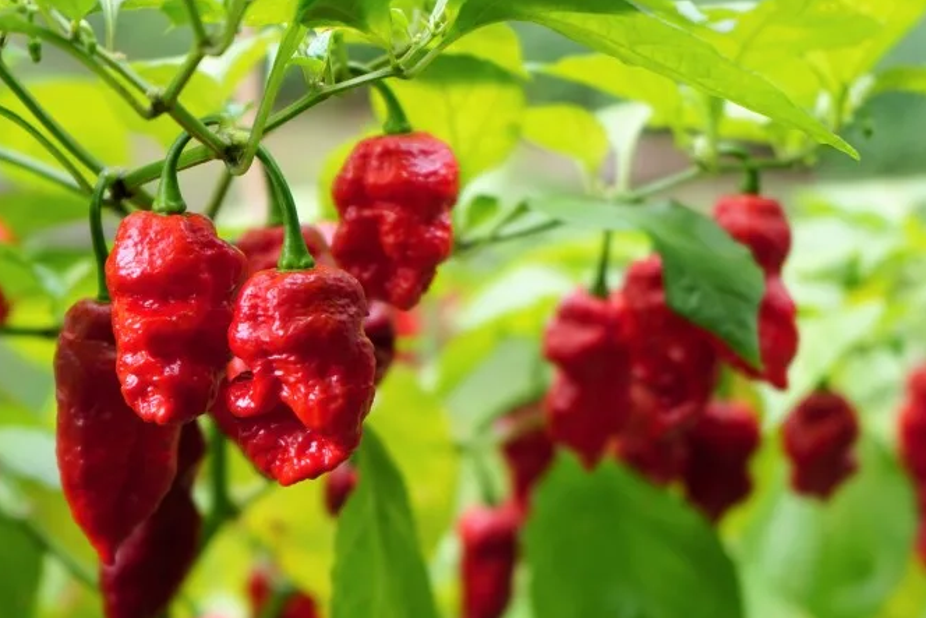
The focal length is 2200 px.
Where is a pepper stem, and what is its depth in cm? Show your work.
Location: (99, 232)
Endpoints: (101, 300), (103, 170)
Span in pixels = sqrt((103 - 101)^2 + (300 - 170)^2) = 130 px
True span: about 3.0 cm
Depth = focal length * true span / span in pixels = 2200 * 3.0 / 130 = 50.8 cm
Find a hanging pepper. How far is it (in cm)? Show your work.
Location: (105, 435)
Endpoints: (80, 302), (110, 561)
Span in pixels = sqrt((110 - 80)^2 + (561 - 302)^2) = 261 px
True span: about 6.2 cm
Depth = focal length * true span / span in pixels = 2200 * 6.2 / 261 = 52.3 cm
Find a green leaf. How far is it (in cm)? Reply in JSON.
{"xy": [636, 45], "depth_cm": 48.4}
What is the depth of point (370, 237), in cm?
55.1
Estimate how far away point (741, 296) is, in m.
0.57
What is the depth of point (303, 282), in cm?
48.4
